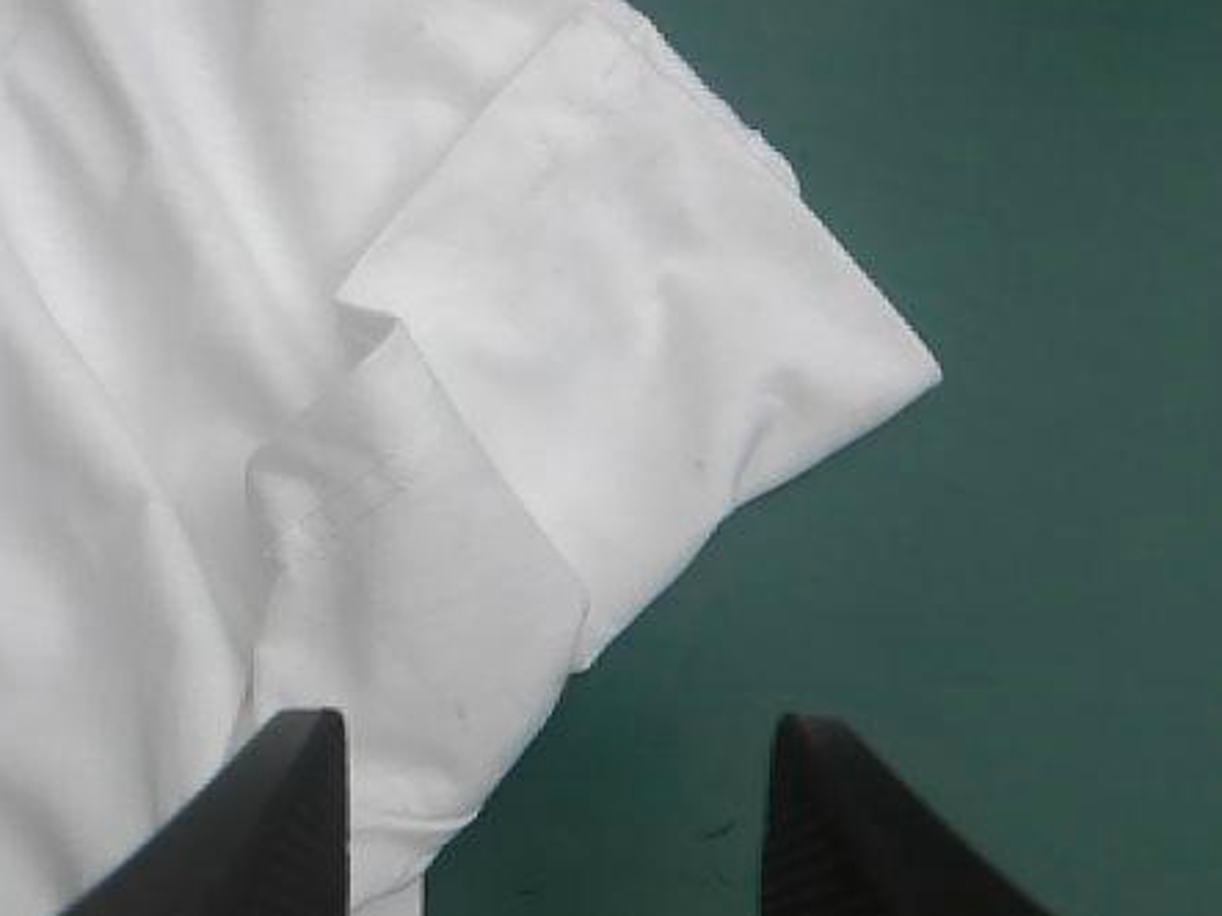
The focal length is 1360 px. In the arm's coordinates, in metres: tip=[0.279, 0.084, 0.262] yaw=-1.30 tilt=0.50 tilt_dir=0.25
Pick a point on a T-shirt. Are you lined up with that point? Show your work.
T-shirt: pixel (230, 296)
Where the gripper would land: (537, 721)
Gap right in the picture ≈ -0.070 m
Gap up in the picture ≈ 0.091 m
Picture right, in the arm's axes = (cos(yaw), sin(yaw)) = (cos(-1.30), sin(-1.30)) = (0.267, -0.964)
Picture up, in the arm's axes = (-sin(yaw), cos(yaw)) = (0.964, 0.267)
Move = gap right · picture right + gap up · picture up = -0.070 · (0.267, -0.964) + 0.091 · (0.964, 0.267) = (0.069, 0.092) m
Target = tip + move = (0.279, 0.084) + (0.069, 0.092) = (0.348, 0.176) m
Length of the move = √(0.069² + 0.092²) = 0.115 m
Lined up (within 0.02 m)? 0.115 ≥ 0.02, so no
